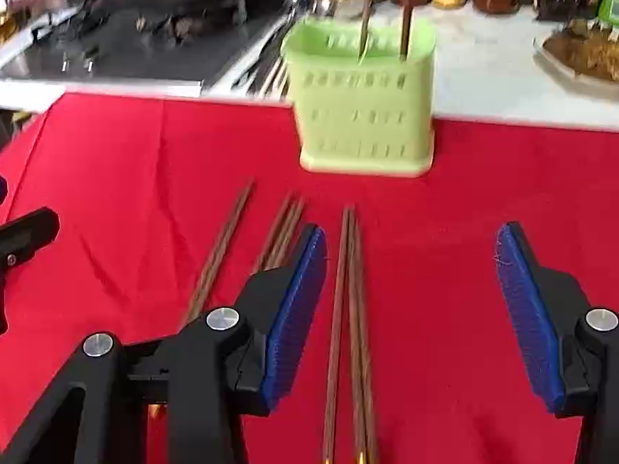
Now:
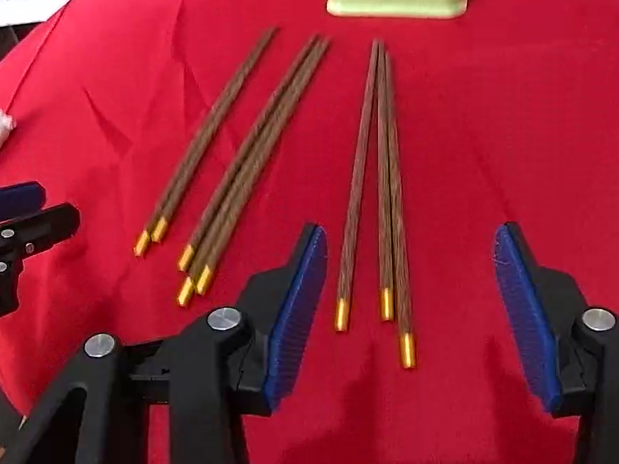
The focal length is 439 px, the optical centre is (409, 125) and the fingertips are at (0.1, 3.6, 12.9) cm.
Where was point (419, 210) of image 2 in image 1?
[386, 387]
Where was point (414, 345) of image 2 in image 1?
out of view
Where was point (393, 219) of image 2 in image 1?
[365, 396]
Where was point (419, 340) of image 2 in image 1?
out of view
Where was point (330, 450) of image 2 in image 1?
out of view
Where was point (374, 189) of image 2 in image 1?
[347, 372]
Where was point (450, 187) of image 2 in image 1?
[412, 365]
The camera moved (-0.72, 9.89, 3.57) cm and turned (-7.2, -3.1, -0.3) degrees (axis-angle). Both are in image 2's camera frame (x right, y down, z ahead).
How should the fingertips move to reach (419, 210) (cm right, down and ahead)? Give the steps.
In image 1: (386, 387)
Lens distortion: too large to triangulate
Depth ≈ 25.3 cm
Right of the camera = (x − centre x) × depth / focal length = (419 − 409) × 25.3 / 439 = 0.6 cm
Down from the camera = (y − centre y) × depth / focal length = (210 − 125) × 25.3 / 439 = 4.9 cm
From the fingertips = (right, down, depth) − fingertips = (0.6, 4.9, 25.3) − (0.1, 3.6, 12.9) = (0.5, 1.3, 12.4) cm
Between the fingers? no
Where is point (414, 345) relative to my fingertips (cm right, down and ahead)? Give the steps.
In image 1: out of view, so can't triangulate
Depth ≈ 19.3 cm
Right of the camera ≈ 0.3 cm
Down from the camera ≈ 10.6 cm
From the fingertips = (right, down, depth) − fingertips = (0.3, 10.6, 19.3) − (0.1, 3.6, 12.9) = (0.2, 7.0, 6.4) cm
Between the fingers? no
